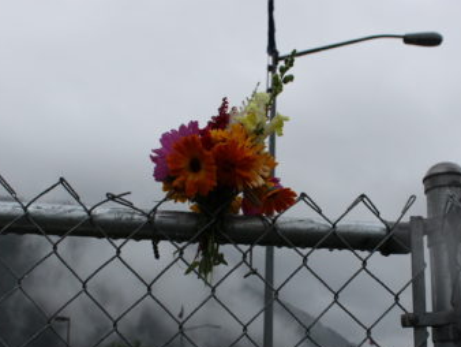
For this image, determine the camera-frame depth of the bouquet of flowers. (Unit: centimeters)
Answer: 117.6 centimetres.
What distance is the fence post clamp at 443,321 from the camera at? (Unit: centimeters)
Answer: 116.3 centimetres.
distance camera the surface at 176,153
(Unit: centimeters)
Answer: 117.0 centimetres.
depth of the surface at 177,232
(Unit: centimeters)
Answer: 119.2 centimetres.
